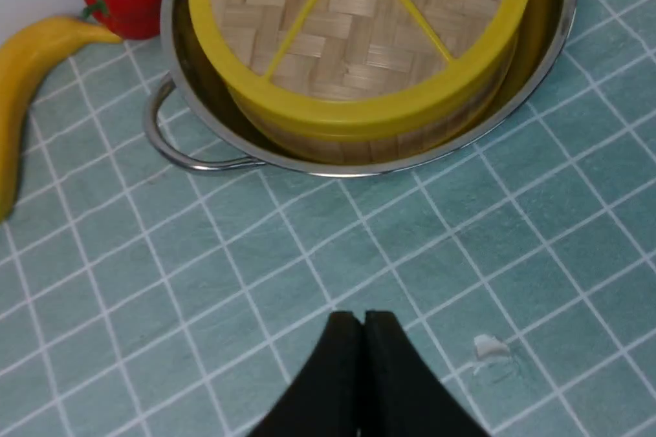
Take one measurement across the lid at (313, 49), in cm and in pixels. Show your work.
Physical span ≈ 18.0 cm
Endpoints: (204, 49), (502, 49)
Span in pixels = 502 - 204 = 298 px
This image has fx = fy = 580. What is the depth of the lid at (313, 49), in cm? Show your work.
Distance = focal length · physical span / span in pixels = 580 · 18.0 / 298 = 35.0 cm
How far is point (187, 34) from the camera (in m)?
0.407
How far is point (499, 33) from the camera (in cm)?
32.5
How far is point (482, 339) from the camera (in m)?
0.359
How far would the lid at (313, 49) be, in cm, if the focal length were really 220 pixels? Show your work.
Distance = focal length · physical span / span in pixels = 220 · 18.0 / 298 = 13.3 cm
